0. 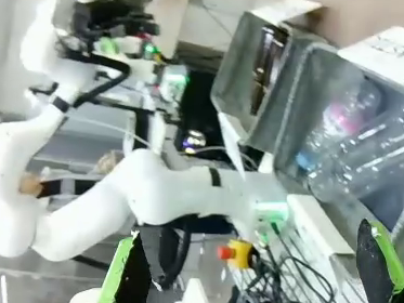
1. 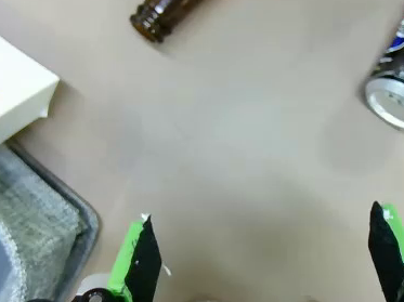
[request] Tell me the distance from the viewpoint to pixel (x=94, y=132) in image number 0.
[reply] 198.1 in.
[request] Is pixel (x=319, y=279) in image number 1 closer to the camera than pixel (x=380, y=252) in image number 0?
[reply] No.
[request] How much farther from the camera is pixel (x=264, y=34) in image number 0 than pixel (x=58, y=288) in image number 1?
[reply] 21.6 in.
